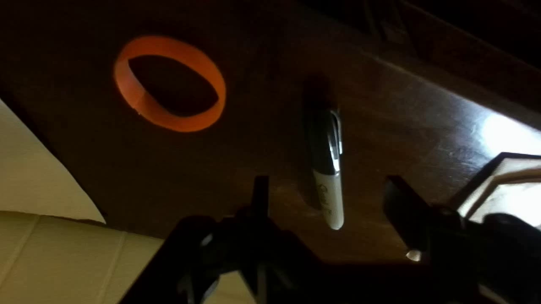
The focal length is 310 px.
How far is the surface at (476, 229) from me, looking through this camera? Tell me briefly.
11.8 centimetres or so.
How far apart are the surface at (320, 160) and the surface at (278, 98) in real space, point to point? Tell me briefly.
~4.5 centimetres
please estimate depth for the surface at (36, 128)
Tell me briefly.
20.2 centimetres from the camera.
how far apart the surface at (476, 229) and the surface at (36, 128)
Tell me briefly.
Estimated: 25.0 centimetres.
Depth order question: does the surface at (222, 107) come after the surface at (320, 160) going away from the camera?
No
